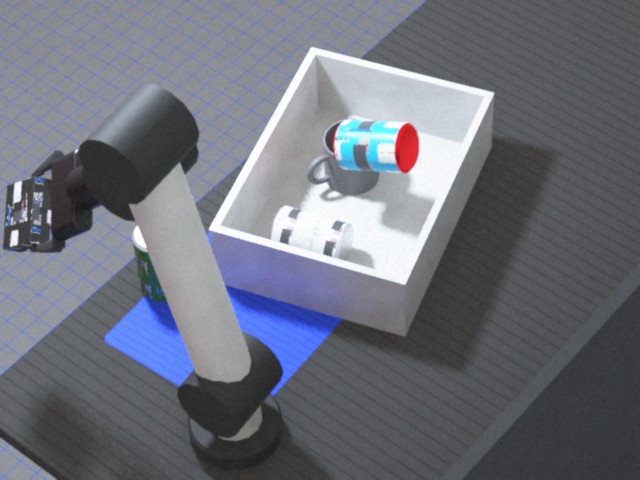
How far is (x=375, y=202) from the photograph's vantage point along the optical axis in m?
2.90

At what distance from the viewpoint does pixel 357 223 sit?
287.0 centimetres

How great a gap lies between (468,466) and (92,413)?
2.079 ft

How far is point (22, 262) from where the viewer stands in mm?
3992

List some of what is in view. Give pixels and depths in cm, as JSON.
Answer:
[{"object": "box", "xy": [27, 214], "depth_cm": 252.0}]

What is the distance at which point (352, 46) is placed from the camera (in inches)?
172.56

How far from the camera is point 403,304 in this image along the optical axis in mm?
2674

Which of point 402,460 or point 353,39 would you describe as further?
point 353,39

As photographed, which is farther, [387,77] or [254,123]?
[254,123]

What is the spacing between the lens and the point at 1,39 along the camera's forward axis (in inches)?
174.79

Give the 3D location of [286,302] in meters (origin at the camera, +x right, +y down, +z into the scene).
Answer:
(-0.049, 0.092, 2.779)

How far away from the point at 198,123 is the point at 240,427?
180.9 centimetres

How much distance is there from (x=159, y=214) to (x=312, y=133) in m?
0.74

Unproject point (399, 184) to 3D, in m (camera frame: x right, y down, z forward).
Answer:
(0.123, -0.086, 2.919)

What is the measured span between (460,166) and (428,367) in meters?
0.31

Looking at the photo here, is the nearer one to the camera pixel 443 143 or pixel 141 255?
pixel 141 255

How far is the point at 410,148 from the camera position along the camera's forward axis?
2769 mm

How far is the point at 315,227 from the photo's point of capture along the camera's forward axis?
2771 mm
